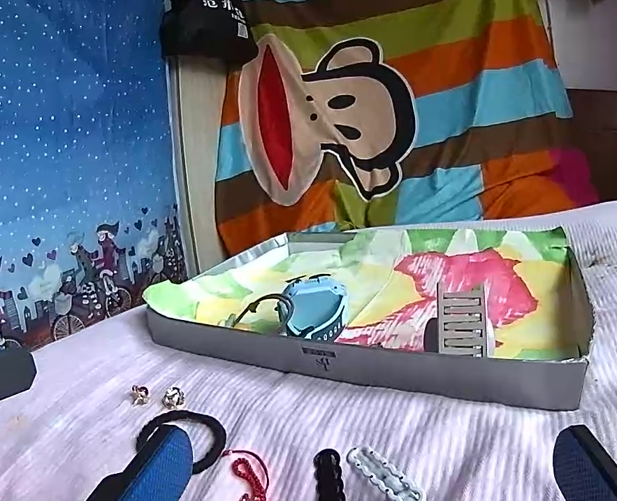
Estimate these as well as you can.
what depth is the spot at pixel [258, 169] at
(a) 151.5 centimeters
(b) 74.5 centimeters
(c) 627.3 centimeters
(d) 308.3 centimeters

a

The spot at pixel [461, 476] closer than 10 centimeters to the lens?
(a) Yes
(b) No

b

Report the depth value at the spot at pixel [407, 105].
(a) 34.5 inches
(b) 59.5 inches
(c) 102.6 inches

b

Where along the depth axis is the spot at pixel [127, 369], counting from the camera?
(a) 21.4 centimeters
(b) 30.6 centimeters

b

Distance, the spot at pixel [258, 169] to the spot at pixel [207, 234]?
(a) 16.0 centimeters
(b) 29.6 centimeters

b

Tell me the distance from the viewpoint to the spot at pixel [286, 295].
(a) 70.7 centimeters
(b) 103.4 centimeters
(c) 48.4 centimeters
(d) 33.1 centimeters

d

